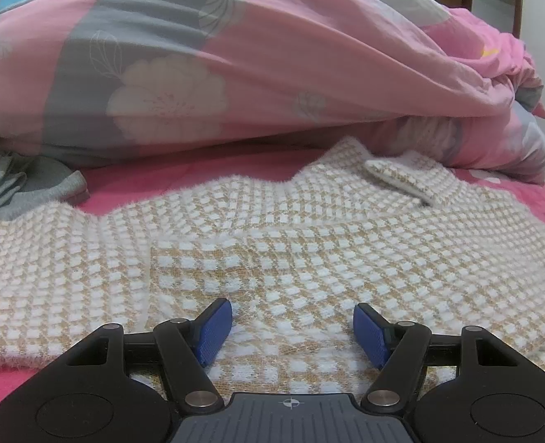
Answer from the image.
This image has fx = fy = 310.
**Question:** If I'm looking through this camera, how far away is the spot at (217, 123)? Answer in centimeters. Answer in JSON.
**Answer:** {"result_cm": 30}

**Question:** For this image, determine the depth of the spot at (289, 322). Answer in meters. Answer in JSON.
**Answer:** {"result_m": 0.15}

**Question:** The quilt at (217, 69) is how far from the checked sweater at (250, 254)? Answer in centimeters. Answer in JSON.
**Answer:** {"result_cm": 17}

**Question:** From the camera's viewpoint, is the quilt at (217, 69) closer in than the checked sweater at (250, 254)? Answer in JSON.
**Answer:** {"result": false}

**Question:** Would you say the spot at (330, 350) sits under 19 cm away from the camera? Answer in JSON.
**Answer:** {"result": true}

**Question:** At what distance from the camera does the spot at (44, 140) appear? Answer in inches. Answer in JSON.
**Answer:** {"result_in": 11}

